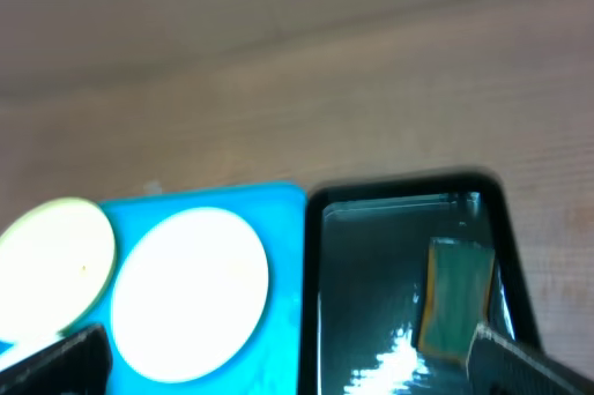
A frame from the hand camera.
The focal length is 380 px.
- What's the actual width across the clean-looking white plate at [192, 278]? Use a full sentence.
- The real width of the clean-looking white plate at [192, 278] is roughly 7.3 inches.
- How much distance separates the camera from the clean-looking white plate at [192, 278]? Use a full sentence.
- The clean-looking white plate at [192, 278] appears at a camera distance of 16.5 inches.
